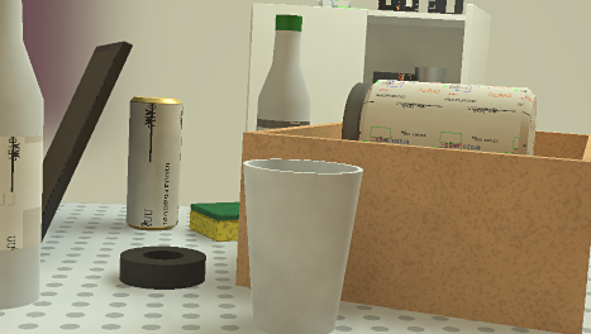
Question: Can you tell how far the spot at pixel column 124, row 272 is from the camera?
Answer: The camera is 24.8 inches from the spot at pixel column 124, row 272.

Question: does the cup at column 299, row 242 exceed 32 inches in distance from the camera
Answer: No

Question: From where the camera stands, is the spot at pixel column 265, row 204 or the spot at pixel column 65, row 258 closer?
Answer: The spot at pixel column 265, row 204, it seems.

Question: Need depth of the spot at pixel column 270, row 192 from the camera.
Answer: That's 20.0 inches.

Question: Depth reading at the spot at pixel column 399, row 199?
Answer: Somewhere near 23.3 inches.

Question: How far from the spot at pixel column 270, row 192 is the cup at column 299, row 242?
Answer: Looks like 1.4 inches.

